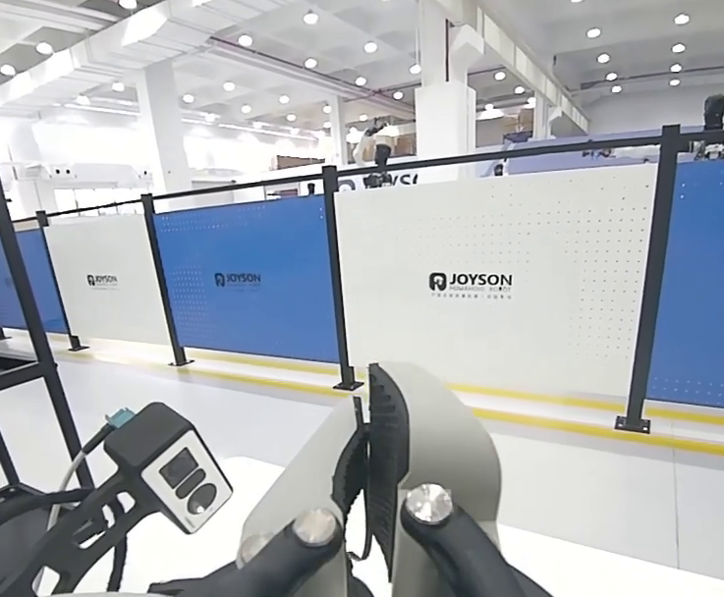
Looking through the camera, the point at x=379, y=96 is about 6.6 m away.
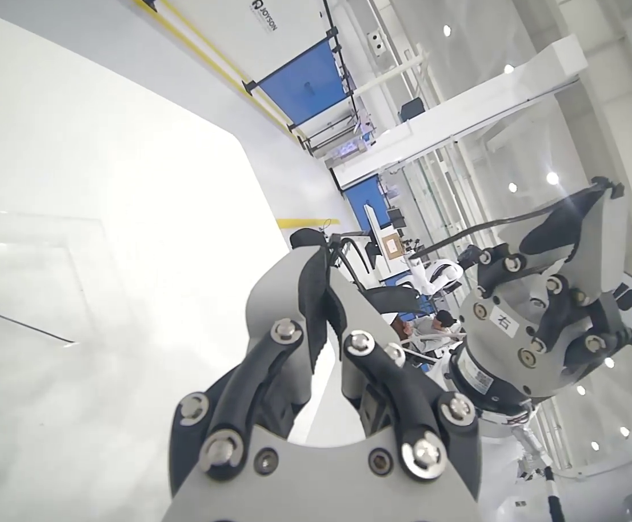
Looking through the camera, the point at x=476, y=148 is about 4.6 m away.
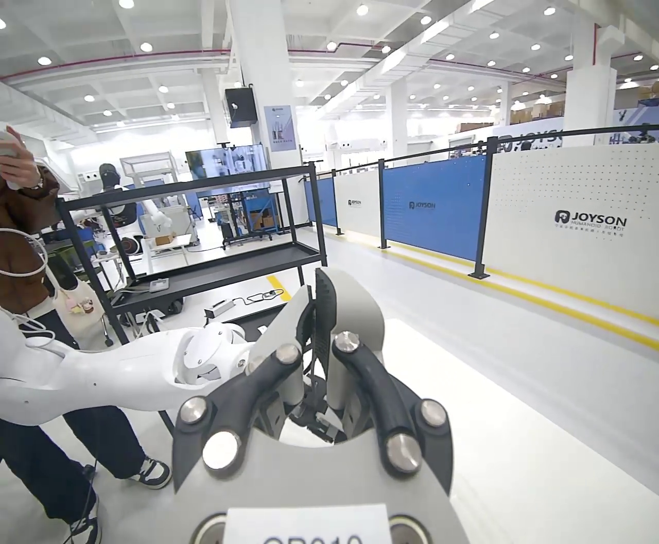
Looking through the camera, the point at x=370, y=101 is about 5.0 m away.
